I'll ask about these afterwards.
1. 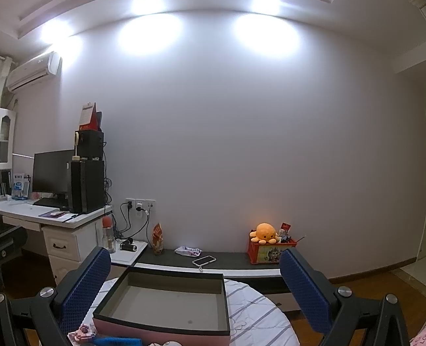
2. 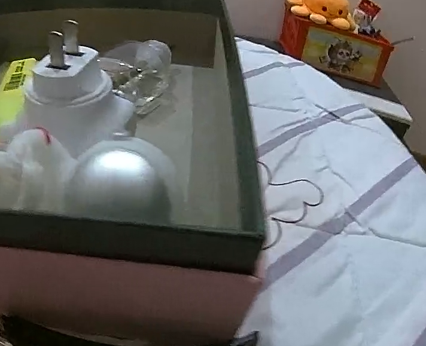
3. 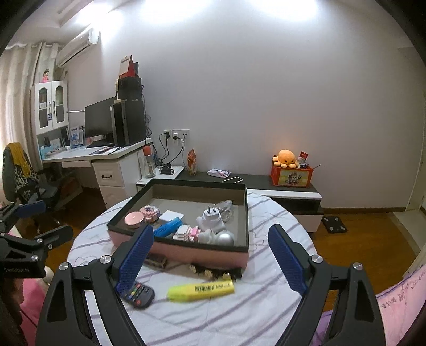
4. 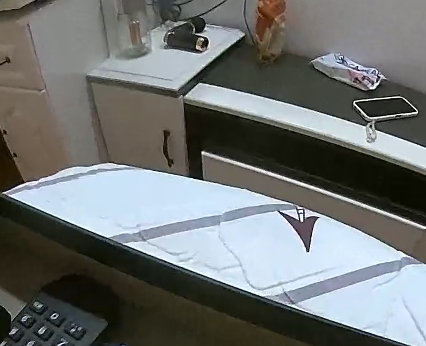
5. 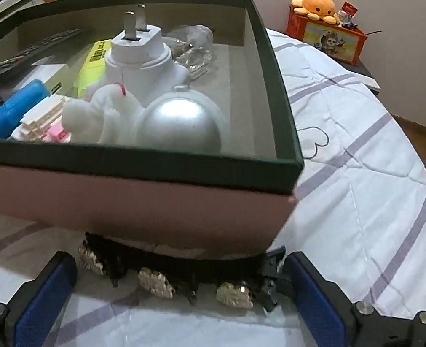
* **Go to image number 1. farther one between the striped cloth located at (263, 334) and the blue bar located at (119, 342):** striped cloth
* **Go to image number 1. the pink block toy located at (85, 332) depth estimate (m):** 0.25
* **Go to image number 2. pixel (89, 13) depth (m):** 0.25
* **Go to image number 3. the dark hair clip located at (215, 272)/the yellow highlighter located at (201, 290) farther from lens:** dark hair clip
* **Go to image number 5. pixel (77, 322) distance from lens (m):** 0.08
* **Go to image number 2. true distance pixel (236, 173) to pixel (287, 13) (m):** 1.12
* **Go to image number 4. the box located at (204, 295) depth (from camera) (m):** 0.12
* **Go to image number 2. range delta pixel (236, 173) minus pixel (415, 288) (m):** -0.03
